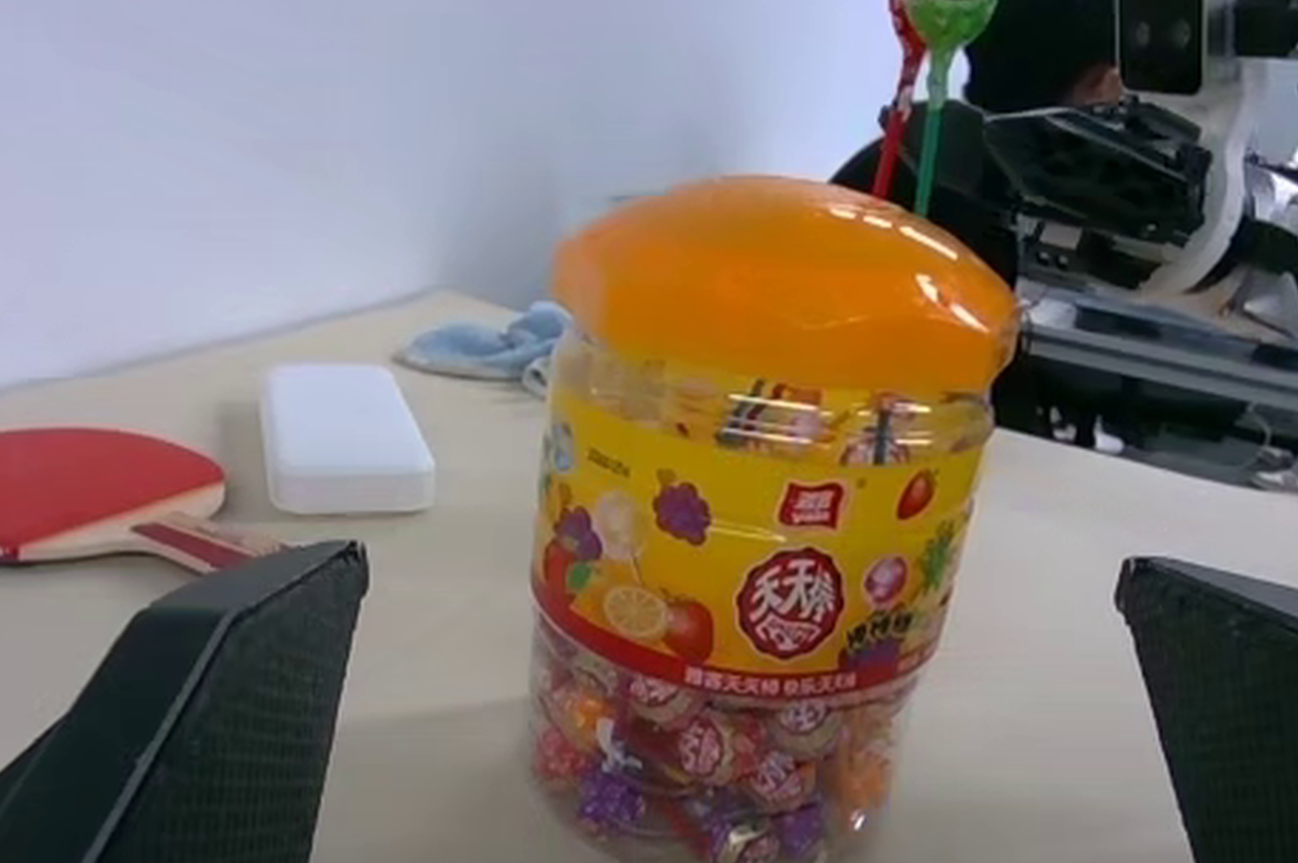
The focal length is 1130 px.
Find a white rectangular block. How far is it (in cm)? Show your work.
Pixel: (345, 435)
Opposite edges: (262, 440), (424, 440)
Apparent span = 424 - 262 = 162 px
Physical span: about 8.1 cm
Distance from the camera = focal length * physical span / apparent span = 1130 * 8.1 / 162 = 56.5 cm
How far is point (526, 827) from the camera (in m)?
0.379
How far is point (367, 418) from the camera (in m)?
0.613
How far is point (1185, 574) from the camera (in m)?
0.094
